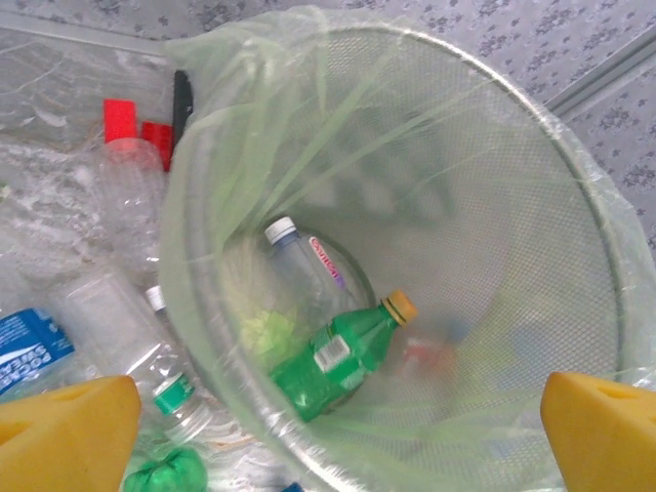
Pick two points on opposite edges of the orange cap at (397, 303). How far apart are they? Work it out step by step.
Physical size ≈ 3.0 cm
Edge pixels: (390, 294), (410, 320)
Apparent size = √((410 − 390)² + (320 − 294)²) = 33 px
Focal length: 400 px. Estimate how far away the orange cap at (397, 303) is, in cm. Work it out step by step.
Depth = focal length × physical size ÷ apparent size = 400 × 3.0 ÷ 33 = 36.4 cm
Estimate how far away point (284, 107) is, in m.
0.220
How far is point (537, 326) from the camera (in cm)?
28.5
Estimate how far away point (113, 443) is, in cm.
8.4
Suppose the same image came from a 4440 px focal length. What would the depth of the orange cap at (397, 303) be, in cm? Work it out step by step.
Depth = focal length × physical size ÷ apparent size = 4440 × 3.0 ÷ 33 = 403.6 cm
